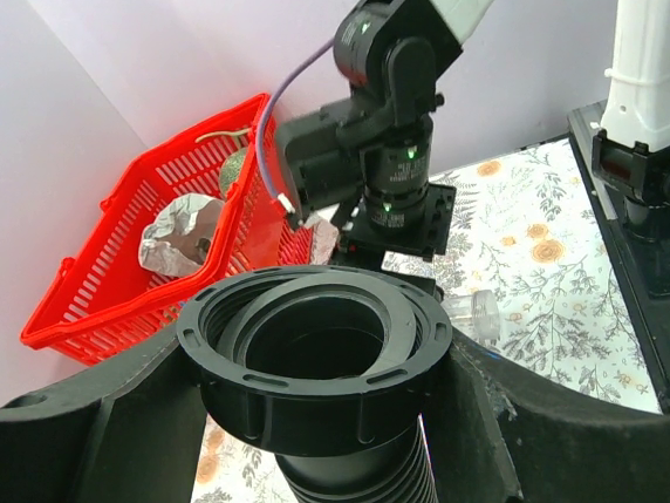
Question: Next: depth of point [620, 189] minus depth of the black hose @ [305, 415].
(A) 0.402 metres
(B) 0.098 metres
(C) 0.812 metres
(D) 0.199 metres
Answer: (A)

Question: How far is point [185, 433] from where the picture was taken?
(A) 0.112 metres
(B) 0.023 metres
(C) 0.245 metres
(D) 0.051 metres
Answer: (A)

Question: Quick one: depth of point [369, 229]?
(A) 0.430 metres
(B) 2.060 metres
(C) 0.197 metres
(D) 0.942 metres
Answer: (A)

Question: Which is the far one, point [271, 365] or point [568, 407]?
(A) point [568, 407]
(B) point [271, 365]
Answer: (B)

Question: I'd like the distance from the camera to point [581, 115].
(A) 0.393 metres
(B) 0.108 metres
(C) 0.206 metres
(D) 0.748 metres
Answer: (D)

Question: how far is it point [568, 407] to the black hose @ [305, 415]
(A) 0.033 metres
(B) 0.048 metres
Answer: (B)

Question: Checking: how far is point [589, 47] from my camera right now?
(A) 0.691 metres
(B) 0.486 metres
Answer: (A)

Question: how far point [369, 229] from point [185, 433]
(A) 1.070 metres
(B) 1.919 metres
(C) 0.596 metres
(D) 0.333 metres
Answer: (D)

